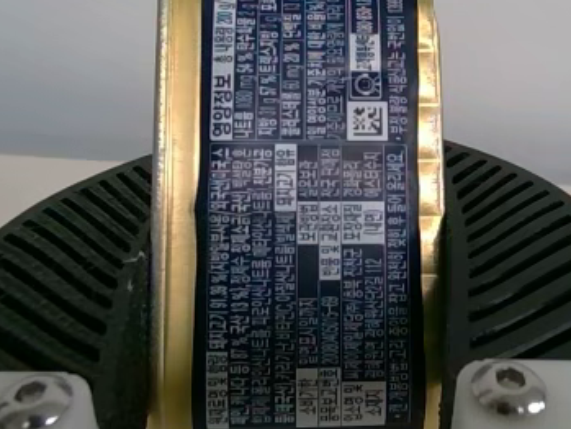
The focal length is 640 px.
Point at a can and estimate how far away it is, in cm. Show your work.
Pixel: (300, 156)
Endpoints: (152, 205), (442, 209)
Apparent size = √((442 − 152)² + (209 − 205)²) = 290 px
Physical size ≈ 4.6 cm
Distance = focal length × physical size ÷ apparent size = 640 × 4.6 ÷ 290 = 10.2 cm
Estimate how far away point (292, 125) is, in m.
0.103
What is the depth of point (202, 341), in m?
0.098
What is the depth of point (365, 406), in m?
0.099
